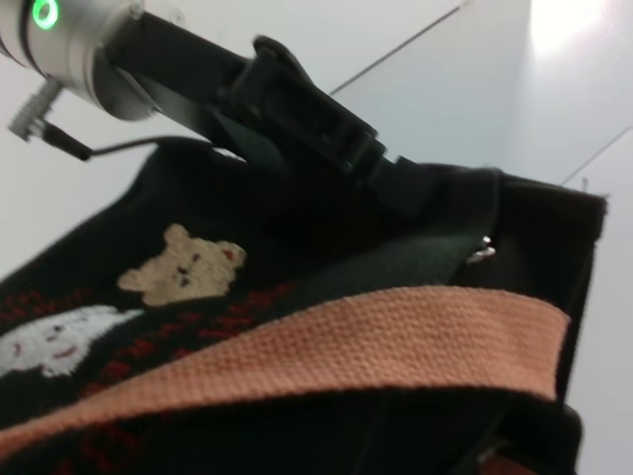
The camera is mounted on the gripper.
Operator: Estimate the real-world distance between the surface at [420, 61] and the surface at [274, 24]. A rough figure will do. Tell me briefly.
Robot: The estimated distance from the surface at [274, 24] to the surface at [420, 61] is 20 cm.
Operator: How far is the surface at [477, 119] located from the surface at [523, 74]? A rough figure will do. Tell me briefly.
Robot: Measured in 3D, the distance from the surface at [477, 119] to the surface at [523, 74] is 9 cm.
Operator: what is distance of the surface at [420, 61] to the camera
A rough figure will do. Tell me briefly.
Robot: The surface at [420, 61] lies at roughly 81 cm from the camera.
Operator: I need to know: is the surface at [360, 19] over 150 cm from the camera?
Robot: No
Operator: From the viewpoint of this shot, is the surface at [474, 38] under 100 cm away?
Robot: Yes
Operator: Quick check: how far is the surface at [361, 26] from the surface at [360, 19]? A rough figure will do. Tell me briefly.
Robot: The distance of the surface at [361, 26] from the surface at [360, 19] is about 1 cm.
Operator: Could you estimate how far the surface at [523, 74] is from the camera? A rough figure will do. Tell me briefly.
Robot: In this image, the depth of the surface at [523, 74] is roughly 77 cm.
